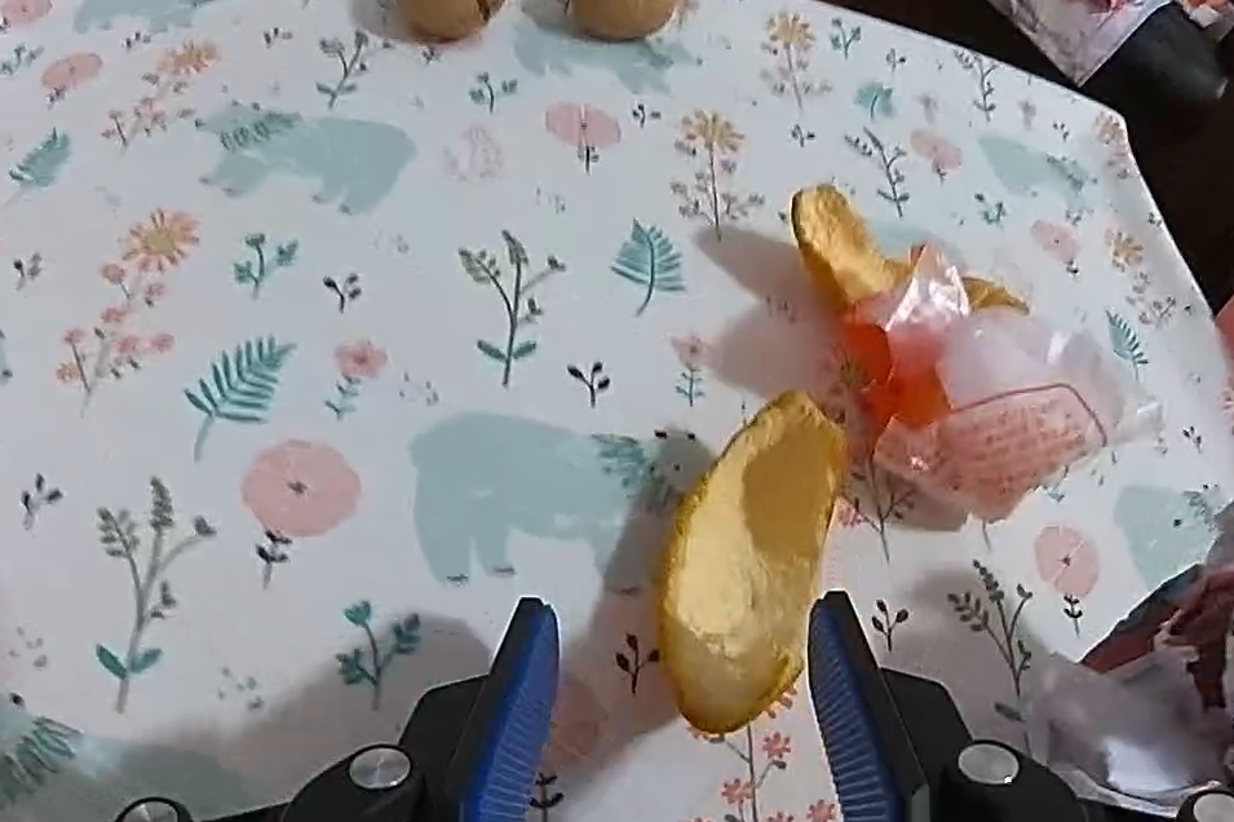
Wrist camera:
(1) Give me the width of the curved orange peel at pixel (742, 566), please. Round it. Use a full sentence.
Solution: The width across the curved orange peel at pixel (742, 566) works out to 3 centimeters.
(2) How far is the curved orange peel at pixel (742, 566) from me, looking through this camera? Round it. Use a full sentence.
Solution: Measured from the camera, the curved orange peel at pixel (742, 566) is 14 centimeters away.
